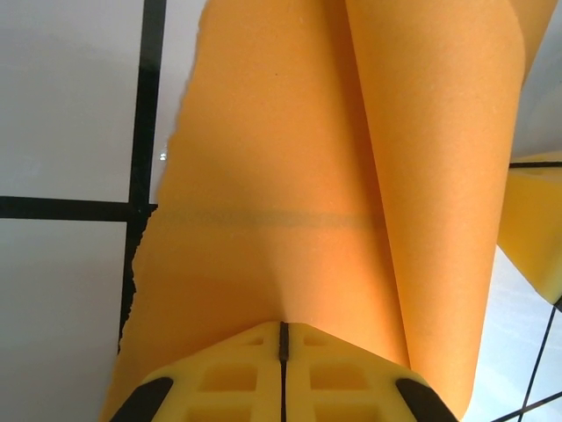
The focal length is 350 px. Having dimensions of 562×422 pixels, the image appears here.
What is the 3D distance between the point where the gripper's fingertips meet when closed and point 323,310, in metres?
0.014

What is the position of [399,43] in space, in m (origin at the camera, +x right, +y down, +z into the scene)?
(0.023, -0.033, 0.068)

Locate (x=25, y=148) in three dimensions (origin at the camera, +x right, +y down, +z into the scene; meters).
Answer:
(-0.045, -0.011, 0.060)

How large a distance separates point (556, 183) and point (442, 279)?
40mm

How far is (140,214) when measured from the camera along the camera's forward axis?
2.84 inches

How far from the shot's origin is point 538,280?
9.6 cm

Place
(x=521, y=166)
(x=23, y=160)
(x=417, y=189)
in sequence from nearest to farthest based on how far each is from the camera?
(x=23, y=160) → (x=417, y=189) → (x=521, y=166)

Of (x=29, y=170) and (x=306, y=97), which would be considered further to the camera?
(x=306, y=97)

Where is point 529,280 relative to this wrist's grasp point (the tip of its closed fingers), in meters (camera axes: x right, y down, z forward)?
(0.070, -0.015, 0.005)

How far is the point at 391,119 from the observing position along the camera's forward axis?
0.076 m

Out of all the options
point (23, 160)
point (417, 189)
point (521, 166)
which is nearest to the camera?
point (23, 160)

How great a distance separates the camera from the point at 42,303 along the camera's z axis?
6.8 centimetres

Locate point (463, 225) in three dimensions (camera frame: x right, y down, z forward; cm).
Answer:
(4.4, 0.3, 8.3)

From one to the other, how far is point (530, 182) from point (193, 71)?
9.5 centimetres

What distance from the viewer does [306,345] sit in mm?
78

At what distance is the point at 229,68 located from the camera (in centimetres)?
7.3

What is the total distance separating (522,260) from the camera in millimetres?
100

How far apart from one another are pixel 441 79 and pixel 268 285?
0.061 m

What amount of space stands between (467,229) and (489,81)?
0.110 feet

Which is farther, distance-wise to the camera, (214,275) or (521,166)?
(521,166)

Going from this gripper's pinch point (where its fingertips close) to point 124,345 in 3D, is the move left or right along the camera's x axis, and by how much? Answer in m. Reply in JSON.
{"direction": "left", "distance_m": 0.036}

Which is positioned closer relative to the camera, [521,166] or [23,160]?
[23,160]

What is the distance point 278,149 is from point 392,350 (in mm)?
81

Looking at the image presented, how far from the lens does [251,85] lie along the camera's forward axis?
76mm

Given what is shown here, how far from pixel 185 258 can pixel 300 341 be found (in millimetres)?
32

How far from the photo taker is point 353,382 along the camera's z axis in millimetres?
72

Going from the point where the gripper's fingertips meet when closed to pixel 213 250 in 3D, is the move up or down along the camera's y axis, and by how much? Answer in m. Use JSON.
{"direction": "up", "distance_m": 0.026}
